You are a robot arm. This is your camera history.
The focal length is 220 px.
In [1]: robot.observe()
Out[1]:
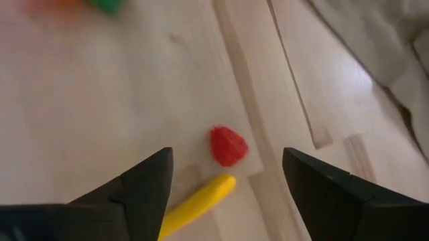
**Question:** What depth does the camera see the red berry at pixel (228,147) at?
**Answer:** about 138 mm

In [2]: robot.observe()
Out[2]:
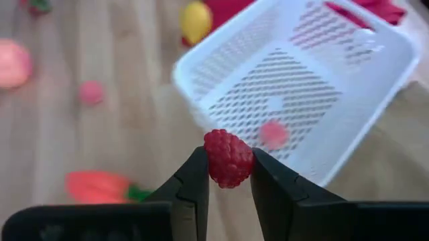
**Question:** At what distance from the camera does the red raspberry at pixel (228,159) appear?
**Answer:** about 96 mm

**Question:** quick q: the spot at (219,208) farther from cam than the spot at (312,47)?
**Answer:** no

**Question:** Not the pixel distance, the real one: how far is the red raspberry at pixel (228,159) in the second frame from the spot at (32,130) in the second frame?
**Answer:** about 261 mm

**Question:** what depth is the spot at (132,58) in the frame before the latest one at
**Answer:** about 145 mm

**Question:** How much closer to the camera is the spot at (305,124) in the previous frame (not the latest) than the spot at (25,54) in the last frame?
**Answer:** 96 mm

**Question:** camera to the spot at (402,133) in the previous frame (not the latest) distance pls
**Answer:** about 178 mm

